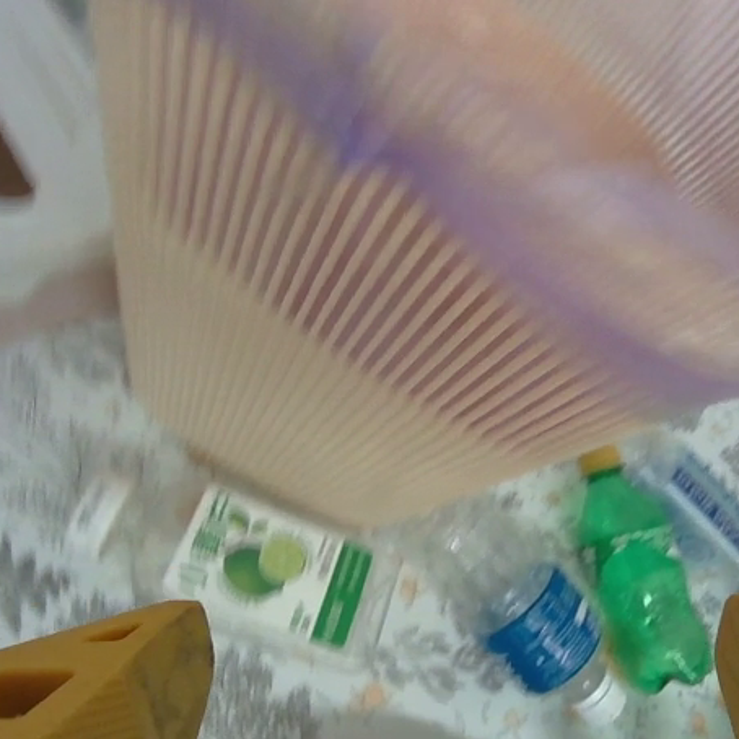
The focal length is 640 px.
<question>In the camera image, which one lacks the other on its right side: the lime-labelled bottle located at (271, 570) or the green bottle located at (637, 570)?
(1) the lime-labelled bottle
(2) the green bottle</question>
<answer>(2)</answer>
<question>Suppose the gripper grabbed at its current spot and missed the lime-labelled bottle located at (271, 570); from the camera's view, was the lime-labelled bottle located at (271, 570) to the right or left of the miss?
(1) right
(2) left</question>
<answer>(2)</answer>
